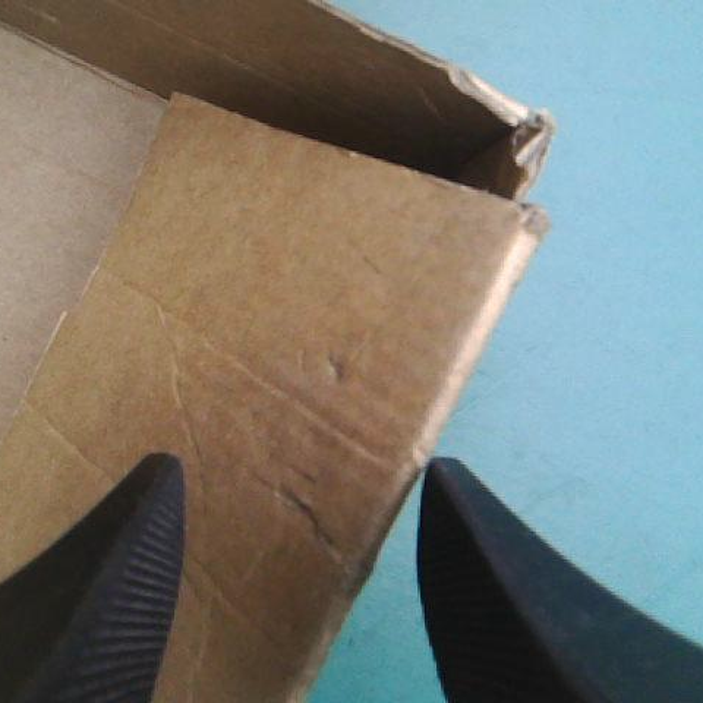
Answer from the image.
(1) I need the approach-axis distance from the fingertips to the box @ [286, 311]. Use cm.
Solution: 2.4 cm
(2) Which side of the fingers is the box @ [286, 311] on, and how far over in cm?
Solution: Left by 0.3 cm
